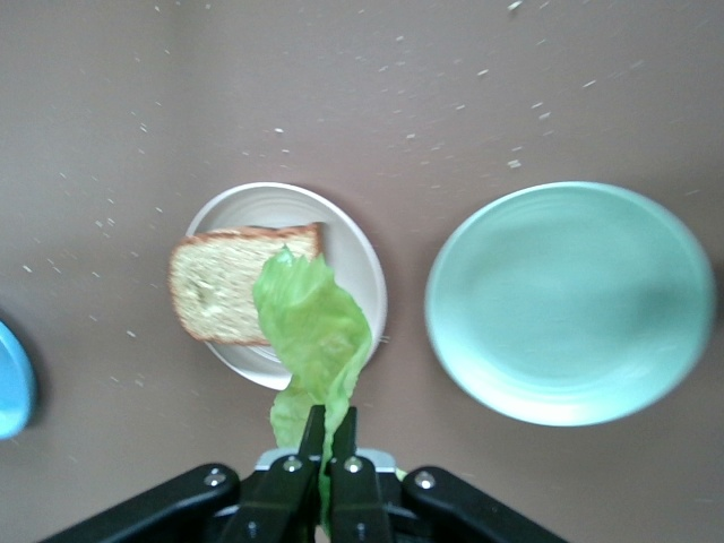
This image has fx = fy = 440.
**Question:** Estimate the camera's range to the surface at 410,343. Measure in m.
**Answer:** 0.399

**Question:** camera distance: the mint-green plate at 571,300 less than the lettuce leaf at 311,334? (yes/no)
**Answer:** no

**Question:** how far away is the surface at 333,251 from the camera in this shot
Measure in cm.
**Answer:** 38.6

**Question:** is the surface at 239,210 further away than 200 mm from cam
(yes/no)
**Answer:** yes

